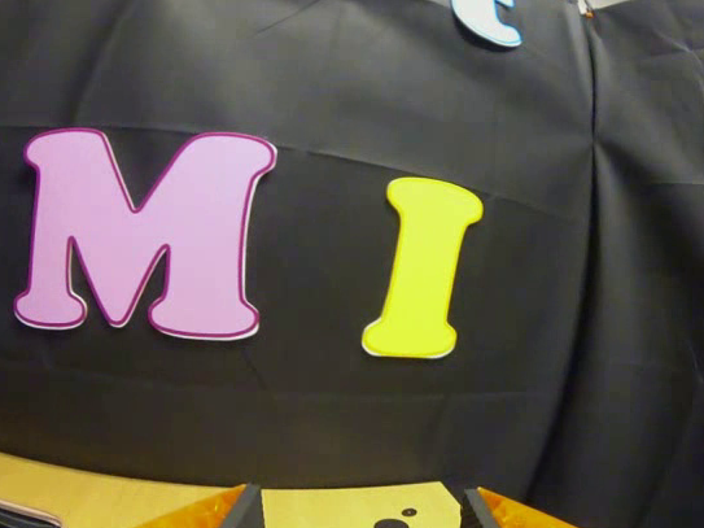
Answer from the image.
[request] Where along the depth axis is the point at column 176, row 77, counting from the camera?
(a) 20.0 in
(b) 10.3 in
(c) 38.8 in
[reply] a
[request] Given 50 in, is the point at column 424, row 200 nearer the camera than that?
(a) Yes
(b) No
[reply] a
[request] Find the distance between the point at column 349, row 26 and the camera.
(a) 96.5 in
(b) 47.3 in
(c) 11.3 in
(d) 23.2 in
[reply] d
[request] quick check: the point at column 539, row 388 or the point at column 79, row 104 closer to cam?
(a) the point at column 79, row 104
(b) the point at column 539, row 388
[reply] a
[request] Q: distance between the point at column 424, row 200 and the point at column 349, row 26?
(a) 7.3 in
(b) 14.4 in
(c) 3.7 in
[reply] b
[request] The point at column 53, row 385 and the point at column 624, row 153: which one is nearer to the camera?
(a) the point at column 53, row 385
(b) the point at column 624, row 153
[reply] a
[request] How much distance lies between the point at column 539, row 388 and the point at column 53, row 385, point to point?
(a) 18.0 in
(b) 9.3 in
(c) 34.8 in
[reply] c
[request] Please determine how far apart the point at column 176, row 77 and the point at column 624, row 153 are.
(a) 19.0 in
(b) 33.3 in
(c) 10.9 in
[reply] b
